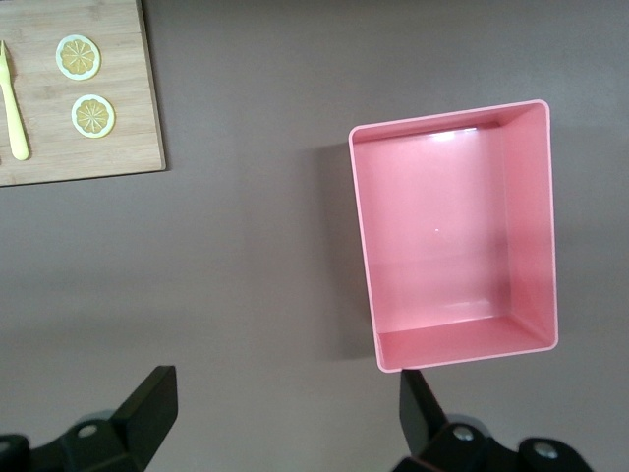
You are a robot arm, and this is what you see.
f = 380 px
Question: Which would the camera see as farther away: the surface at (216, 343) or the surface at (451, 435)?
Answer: The surface at (216, 343) sits farther back.

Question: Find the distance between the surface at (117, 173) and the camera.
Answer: Depth: 546 millimeters.

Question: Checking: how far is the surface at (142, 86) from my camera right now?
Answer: 523 millimeters, roughly.

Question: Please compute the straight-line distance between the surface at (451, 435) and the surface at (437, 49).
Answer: Somewhere around 549 millimeters.

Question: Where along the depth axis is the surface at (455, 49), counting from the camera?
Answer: Depth: 530 millimeters.

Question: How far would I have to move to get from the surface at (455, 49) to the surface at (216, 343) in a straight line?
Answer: Around 563 millimeters, point to point.

